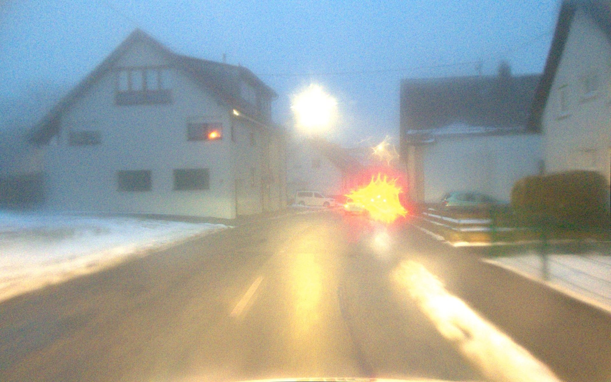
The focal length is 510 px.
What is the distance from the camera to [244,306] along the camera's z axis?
6896 millimetres

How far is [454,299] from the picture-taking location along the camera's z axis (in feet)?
22.9

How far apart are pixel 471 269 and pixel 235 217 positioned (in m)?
20.4

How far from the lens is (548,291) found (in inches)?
291

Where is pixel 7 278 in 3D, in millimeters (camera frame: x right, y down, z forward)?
(-4516, 1283, 7668)

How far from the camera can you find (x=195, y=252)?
1255 centimetres

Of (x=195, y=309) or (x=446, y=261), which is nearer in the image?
(x=195, y=309)

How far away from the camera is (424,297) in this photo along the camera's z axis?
7.45 metres

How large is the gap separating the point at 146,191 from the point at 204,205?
11.2 ft

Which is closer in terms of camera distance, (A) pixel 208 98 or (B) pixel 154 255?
(B) pixel 154 255

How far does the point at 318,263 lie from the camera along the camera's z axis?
11133 millimetres

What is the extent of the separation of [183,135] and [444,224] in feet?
56.5

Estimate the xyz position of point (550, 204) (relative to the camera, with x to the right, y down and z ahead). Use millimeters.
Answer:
(6650, 435, 14238)

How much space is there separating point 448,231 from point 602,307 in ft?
29.3

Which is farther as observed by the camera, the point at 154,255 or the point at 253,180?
the point at 253,180

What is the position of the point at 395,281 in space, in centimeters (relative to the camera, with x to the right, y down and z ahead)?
(151, 158, 911)

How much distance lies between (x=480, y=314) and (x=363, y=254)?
7090mm

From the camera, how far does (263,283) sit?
8542 millimetres

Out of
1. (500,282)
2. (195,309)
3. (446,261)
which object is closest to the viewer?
(195,309)

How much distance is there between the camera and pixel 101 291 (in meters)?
7.56

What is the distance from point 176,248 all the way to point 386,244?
5844mm

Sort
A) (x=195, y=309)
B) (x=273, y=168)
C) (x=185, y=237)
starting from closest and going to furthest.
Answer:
(x=195, y=309) < (x=185, y=237) < (x=273, y=168)

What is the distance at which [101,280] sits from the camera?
828cm
